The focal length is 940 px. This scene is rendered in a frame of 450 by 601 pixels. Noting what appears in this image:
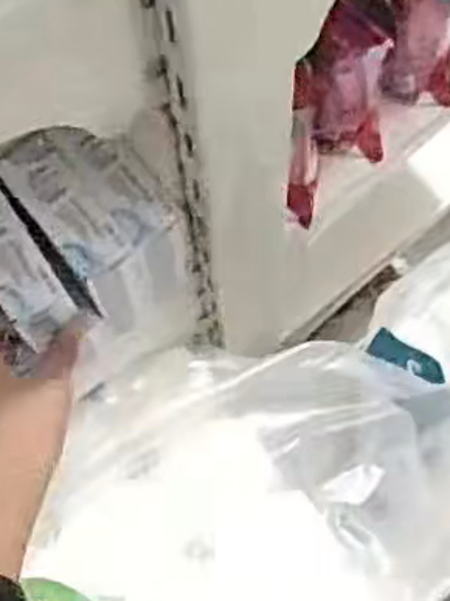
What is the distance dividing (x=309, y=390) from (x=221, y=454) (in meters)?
0.084

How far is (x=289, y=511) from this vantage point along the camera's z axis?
709 millimetres

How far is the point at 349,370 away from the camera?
0.714m

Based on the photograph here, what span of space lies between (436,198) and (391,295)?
21.4 centimetres

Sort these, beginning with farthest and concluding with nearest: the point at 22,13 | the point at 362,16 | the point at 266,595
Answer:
1. the point at 266,595
2. the point at 362,16
3. the point at 22,13

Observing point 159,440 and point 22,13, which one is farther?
point 159,440

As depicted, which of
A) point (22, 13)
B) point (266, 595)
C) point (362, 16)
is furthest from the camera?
point (266, 595)

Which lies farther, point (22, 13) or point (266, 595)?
point (266, 595)

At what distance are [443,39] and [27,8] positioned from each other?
0.410 metres

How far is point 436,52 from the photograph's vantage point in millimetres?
711

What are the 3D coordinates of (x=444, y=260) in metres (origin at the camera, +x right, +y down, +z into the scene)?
(0.200, -0.036, 0.853)

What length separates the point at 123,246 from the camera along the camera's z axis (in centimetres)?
56.4

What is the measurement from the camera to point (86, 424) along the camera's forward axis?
0.716 m

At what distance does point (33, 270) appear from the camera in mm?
555

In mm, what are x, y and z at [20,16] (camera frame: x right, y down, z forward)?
(-78, -108, 381)

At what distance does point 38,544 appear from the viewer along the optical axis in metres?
0.687

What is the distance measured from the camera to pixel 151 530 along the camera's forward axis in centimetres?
70.7

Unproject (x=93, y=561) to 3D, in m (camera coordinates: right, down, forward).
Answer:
(-0.098, 0.194, 0.695)

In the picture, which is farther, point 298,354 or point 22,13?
point 298,354

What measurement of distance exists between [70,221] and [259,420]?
0.791 feet

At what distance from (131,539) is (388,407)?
228 millimetres

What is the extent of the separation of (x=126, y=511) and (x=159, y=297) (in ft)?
0.556

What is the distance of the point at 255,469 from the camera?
719 mm
